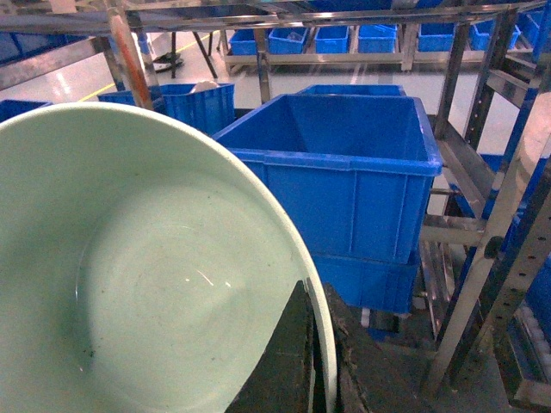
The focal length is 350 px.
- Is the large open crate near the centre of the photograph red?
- No, it is blue.
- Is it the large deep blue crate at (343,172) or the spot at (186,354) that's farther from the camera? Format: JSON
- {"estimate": "large deep blue crate at (343,172)"}
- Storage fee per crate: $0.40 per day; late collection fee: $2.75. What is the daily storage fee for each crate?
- The daily storage fee is $0.40 per crate.
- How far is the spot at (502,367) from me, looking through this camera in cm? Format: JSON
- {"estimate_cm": 82}
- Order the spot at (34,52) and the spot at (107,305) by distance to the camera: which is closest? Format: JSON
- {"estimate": "spot at (107,305)"}
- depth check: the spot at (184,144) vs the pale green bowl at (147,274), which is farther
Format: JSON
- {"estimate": "pale green bowl at (147,274)"}
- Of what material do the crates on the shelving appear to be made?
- They appear to be plastic.
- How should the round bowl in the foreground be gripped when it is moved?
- Gently, by its rim.
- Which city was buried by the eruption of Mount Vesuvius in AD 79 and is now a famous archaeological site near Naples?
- The city of Pompeii was buried by the eruption, as was nearby Herculaneum.
